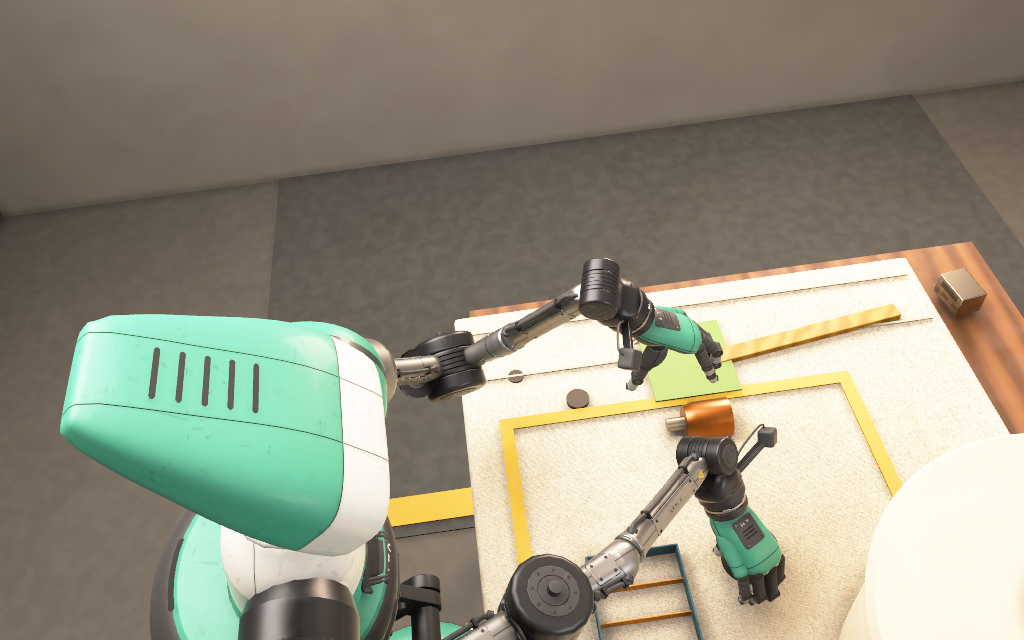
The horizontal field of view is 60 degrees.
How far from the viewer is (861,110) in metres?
3.216

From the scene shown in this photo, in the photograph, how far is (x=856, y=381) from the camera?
1513mm

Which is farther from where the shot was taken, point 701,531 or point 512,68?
point 512,68

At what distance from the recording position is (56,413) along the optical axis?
8.433 feet

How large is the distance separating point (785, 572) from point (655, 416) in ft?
1.077

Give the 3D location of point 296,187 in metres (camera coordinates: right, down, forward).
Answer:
(-0.774, -0.476, 3.160)

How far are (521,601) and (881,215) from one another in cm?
235.1

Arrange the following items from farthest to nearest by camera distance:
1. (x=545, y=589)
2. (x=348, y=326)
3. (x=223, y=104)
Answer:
(x=223, y=104) > (x=348, y=326) > (x=545, y=589)

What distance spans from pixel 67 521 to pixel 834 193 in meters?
2.522

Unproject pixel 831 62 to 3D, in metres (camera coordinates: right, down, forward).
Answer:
(1.129, -0.910, 3.110)

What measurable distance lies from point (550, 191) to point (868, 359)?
65.54 inches

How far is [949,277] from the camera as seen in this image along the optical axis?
63.22 inches

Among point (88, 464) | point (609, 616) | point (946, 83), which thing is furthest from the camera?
point (946, 83)

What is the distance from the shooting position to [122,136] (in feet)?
9.804

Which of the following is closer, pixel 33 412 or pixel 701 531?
pixel 701 531

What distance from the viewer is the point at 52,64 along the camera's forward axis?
9.066ft

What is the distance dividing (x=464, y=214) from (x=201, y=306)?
909mm

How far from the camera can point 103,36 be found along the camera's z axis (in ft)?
8.907

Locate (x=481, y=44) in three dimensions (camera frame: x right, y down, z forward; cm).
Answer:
(-10.0, -90.5, 289.2)

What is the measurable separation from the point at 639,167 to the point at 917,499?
2167 mm

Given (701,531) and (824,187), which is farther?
(824,187)

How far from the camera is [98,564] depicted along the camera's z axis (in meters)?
2.241

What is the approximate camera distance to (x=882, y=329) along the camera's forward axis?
1.583m
